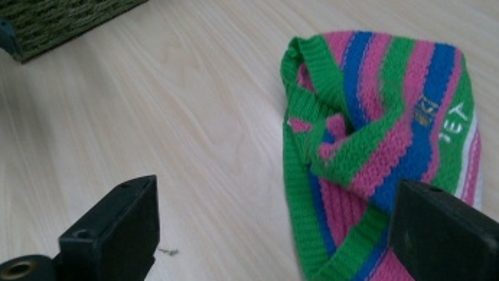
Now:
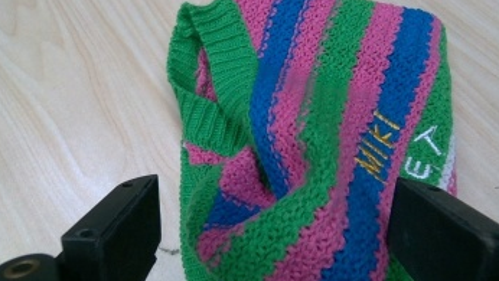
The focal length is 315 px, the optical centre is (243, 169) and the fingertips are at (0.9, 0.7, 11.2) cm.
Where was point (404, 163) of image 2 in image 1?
[443, 124]
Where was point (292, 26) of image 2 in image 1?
[361, 52]
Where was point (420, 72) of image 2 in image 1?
[449, 75]
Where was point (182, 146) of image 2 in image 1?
[285, 125]
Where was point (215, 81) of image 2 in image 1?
[314, 80]
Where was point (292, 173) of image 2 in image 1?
[373, 118]
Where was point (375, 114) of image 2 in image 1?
[422, 97]
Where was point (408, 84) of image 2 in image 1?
[442, 82]
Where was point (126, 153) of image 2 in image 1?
[243, 131]
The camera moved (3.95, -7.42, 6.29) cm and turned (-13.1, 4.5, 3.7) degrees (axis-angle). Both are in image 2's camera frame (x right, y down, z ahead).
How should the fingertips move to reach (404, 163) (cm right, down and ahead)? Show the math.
Match in image 1: (443, 124)
Lens distortion: small
Corrected for the turn = (443, 124) rotated by (13.1, -4.5, -3.7) degrees = (416, 38)
Shift in y = 38 - 163 = -125 px
Pixels from centre = 38 - 169 = -131 px
Depth = (focal length * move down - pixels from centre * move ahead) / shift = (315 * (-7.42) - (-131) * 6.29) / (-125) = (-2337.3 - (-823.99)) / (-125) = -1513.31 / (-125) = 12.1 cm
Right of the camera = (x - centre x) * depth / focal length = (404 - 243) * 12.1 / 315 = 6.2 cm
Down from the camera = (y - centre y) * depth / focal length = (163 - 169) * 12.1 / 315 = -0.2 cm
Offset = (right, down, depth) - fingertips = (6.2, -0.2, 12.1) - (0.9, 0.7, 11.2) = (5.3, -0.9, 0.9) cm
Would closing now pinch that exact spot? no
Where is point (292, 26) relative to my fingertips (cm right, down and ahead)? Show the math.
Match in image 1: (361, 52)
Lens distortion: small
Corrected for the turn = (361, 52) rotated by (13.1, -4.5, -3.7) degrees = (335, -42)
Shift in y = -42 - 26 = -68 px
Pixels from centre = -42 - 169 = -211 px
Depth = (focal length * move down - pixels from centre * move ahead) / shift = (315 * (-7.42) - (-211) * 6.29) / (-68) = (-2337.3 - (-1327.19)) / (-68) = -1010.11 / (-68) = 14.9 cm
Right of the camera = (x - centre x) * depth / focal length = (292 - 243) * 14.9 / 315 = 2.3 cm
Down from the camera = (y - centre y) * depth / focal length = (26 - 169) * 14.9 / 315 = -6.8 cm
Offset = (right, down, depth) - fingertips = (2.3, -6.8, 14.9) - (0.9, 0.7, 11.2) = (1.4, -7.5, 3.7) cm
Would closing now pinch that exact spot? no
